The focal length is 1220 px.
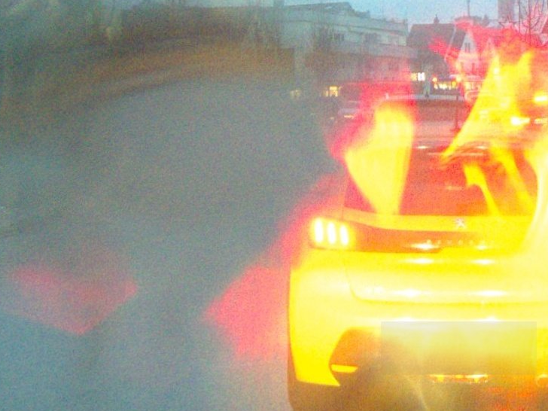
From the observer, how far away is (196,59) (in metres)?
72.3

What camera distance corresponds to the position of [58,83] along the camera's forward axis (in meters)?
76.7

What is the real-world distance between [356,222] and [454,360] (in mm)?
780

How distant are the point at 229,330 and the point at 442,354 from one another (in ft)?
10.7

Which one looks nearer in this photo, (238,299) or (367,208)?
(367,208)

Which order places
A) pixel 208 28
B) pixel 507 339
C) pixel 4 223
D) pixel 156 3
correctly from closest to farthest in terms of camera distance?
pixel 507 339
pixel 4 223
pixel 156 3
pixel 208 28

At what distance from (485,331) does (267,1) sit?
1545 inches

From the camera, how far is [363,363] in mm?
5656

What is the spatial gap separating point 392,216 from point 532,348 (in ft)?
2.88

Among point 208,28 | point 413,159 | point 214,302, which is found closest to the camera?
point 413,159

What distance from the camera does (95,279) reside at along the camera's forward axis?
11063 mm

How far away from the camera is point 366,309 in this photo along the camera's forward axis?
18.7 feet

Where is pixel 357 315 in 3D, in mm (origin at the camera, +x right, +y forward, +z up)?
(391, 5684, -484)

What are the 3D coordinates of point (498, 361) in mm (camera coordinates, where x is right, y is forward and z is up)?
(1022, 5530, -683)

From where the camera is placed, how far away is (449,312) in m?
5.59

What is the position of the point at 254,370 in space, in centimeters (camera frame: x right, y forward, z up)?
(-11, 757, -95)

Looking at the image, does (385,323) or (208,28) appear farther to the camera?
(208,28)

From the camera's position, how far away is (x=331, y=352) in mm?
5721

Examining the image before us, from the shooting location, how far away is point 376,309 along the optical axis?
5.68 metres

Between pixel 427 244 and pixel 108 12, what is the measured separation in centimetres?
2336

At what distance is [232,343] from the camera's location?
8255mm

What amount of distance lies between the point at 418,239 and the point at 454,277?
0.23 m

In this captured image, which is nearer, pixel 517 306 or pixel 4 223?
pixel 517 306
